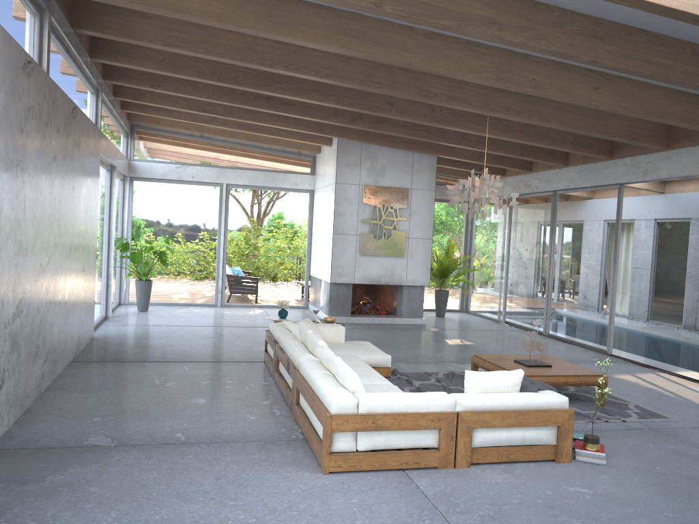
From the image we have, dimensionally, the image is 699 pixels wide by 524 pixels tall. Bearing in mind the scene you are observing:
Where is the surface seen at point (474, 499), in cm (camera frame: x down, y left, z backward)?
(155, -81, -393)

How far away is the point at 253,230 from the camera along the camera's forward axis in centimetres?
1334

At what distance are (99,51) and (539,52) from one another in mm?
5426

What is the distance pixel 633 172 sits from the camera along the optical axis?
9160 millimetres

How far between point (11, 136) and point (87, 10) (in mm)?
2673

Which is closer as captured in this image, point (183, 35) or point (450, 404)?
point (450, 404)

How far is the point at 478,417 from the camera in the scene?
4.48 meters

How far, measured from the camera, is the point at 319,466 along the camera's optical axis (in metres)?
4.36

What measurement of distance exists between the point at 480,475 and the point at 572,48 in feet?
12.3

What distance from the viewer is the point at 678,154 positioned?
8.29 m

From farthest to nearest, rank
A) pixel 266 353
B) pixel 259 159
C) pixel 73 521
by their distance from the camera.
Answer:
pixel 259 159 > pixel 266 353 > pixel 73 521

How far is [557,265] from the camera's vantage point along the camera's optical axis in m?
11.2

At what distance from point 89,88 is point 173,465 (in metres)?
5.96

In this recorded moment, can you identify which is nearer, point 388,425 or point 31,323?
point 388,425

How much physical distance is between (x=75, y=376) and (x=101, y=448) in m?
2.33

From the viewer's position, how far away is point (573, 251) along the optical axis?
1078cm

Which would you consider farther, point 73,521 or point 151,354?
point 151,354

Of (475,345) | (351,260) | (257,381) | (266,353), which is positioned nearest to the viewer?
(257,381)

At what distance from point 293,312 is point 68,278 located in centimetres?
635

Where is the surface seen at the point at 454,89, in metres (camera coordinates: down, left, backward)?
(-2.18, -1.32, -7.64)

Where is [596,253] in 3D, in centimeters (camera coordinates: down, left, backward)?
(-14, -414, -1016)

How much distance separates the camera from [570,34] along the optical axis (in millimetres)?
5380

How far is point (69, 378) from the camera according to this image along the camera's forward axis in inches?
254
